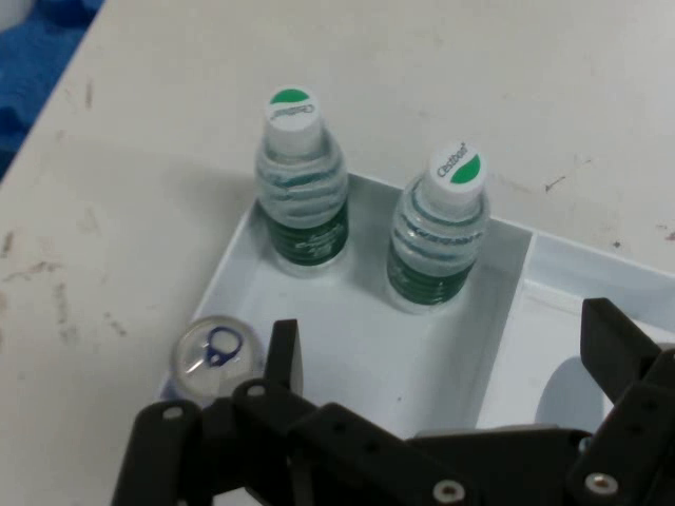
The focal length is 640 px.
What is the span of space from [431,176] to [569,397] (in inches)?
8.10

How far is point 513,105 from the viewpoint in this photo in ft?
1.879

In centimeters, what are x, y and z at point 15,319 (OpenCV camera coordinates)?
(-24.8, 5.2, 49.5)

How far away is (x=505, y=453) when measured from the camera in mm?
111

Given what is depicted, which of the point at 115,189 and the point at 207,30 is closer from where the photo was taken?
the point at 115,189

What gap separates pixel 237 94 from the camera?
0.581 meters

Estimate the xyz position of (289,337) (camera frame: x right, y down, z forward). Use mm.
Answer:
(-13, 22, 165)

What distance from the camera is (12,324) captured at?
494 mm

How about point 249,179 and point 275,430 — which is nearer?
point 275,430

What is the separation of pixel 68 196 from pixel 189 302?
14.4 centimetres

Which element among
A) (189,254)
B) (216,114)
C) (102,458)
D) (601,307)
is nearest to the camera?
(601,307)

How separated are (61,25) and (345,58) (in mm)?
309

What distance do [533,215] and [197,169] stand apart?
285 millimetres

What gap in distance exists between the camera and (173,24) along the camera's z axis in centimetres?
61.5

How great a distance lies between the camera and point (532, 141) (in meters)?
0.557

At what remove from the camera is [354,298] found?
0.497 metres

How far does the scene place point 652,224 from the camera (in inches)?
20.66

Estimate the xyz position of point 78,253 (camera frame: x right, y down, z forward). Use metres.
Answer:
(-0.209, 0.001, 0.517)

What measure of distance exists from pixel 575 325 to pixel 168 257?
321 millimetres

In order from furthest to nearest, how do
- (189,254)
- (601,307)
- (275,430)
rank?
1. (189,254)
2. (601,307)
3. (275,430)

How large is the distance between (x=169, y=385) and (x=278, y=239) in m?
0.121

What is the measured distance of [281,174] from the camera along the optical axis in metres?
0.377
